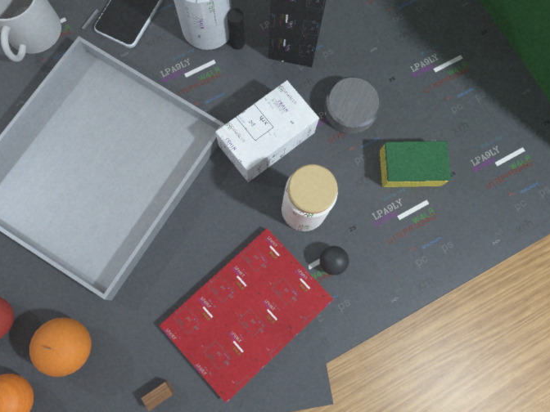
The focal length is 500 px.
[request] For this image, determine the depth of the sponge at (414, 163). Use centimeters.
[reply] 75.4 centimeters.
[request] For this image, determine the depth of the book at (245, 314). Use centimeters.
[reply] 72.3 centimeters.
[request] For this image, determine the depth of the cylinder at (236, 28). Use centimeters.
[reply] 76.5 centimeters.
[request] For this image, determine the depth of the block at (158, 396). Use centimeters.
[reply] 69.1 centimeters.
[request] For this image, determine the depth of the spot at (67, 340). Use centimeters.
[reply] 65.8 centimeters.
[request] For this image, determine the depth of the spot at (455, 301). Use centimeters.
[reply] 137.8 centimeters.
